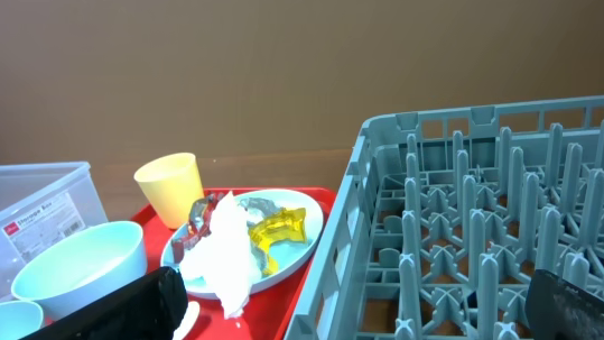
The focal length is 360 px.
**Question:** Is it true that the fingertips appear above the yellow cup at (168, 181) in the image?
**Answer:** no

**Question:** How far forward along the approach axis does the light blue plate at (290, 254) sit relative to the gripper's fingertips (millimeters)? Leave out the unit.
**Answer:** 232

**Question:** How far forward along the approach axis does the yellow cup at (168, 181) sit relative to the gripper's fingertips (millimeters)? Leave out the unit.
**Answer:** 313

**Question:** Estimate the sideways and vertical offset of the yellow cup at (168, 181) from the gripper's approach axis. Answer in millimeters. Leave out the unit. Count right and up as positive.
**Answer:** (-227, -144)

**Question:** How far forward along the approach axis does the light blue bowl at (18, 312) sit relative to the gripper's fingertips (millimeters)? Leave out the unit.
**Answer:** 153

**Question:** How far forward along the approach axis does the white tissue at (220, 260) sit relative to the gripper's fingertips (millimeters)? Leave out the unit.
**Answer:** 195

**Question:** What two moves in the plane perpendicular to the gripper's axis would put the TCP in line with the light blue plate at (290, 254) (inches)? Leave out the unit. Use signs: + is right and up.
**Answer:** (-2.6, -7.3)

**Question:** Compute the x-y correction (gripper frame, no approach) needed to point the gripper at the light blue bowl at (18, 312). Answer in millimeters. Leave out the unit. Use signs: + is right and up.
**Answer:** (-291, -185)

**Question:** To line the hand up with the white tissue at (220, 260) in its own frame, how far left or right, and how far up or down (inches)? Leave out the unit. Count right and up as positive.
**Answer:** (-5.0, -6.4)

